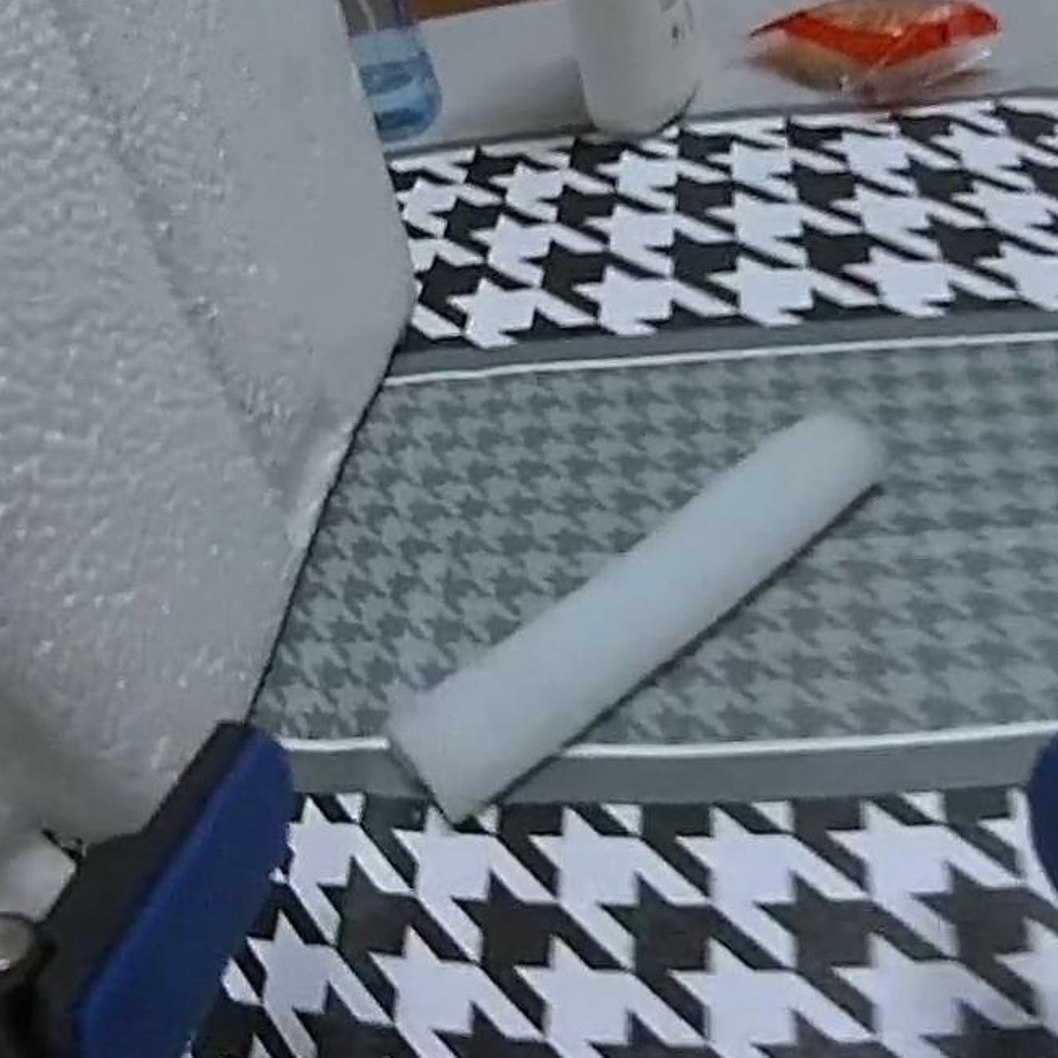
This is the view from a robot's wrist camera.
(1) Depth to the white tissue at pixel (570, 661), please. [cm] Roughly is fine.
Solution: Looks like 16 cm.
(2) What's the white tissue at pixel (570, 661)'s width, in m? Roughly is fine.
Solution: Close to 0.02 m.
